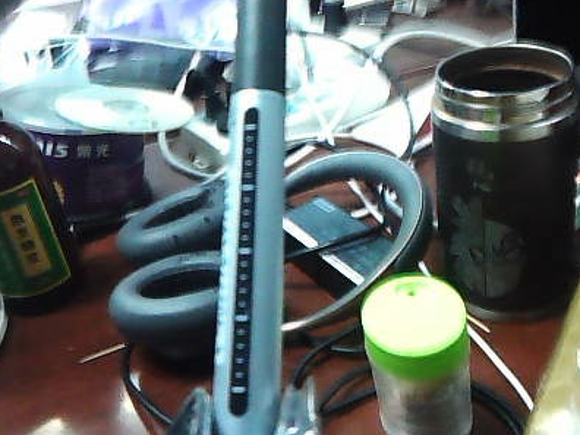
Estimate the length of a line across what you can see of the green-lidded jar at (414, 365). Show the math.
Actual span: about 4.5 cm
Edge pixels: (374, 371), (468, 358)
Span in pixels = sqrt((468 - 374)^2 + (371 - 358)^2) = 95 px
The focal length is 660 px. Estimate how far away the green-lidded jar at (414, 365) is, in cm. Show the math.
Distance = focal length * actual span / span in pixels = 660 * 4.5 / 95 = 31.3 cm
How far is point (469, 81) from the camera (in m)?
0.38
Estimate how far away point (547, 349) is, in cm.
38.6
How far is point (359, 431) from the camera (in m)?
0.36
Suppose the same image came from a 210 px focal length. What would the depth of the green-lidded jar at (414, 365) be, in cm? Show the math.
Distance = focal length * actual span / span in pixels = 210 * 4.5 / 95 = 9.9 cm
